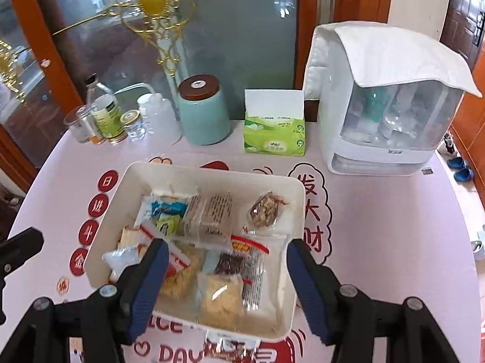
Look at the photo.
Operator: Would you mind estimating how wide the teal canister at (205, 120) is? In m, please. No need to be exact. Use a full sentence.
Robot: The teal canister at (205, 120) is roughly 0.10 metres across.
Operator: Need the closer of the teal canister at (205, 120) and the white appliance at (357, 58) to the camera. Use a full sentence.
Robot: Of the teal canister at (205, 120) and the white appliance at (357, 58), the lower depth value goes to the white appliance.
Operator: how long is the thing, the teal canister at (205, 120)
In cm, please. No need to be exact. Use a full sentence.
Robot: The span of the teal canister at (205, 120) along its longest direction is 16 centimetres.
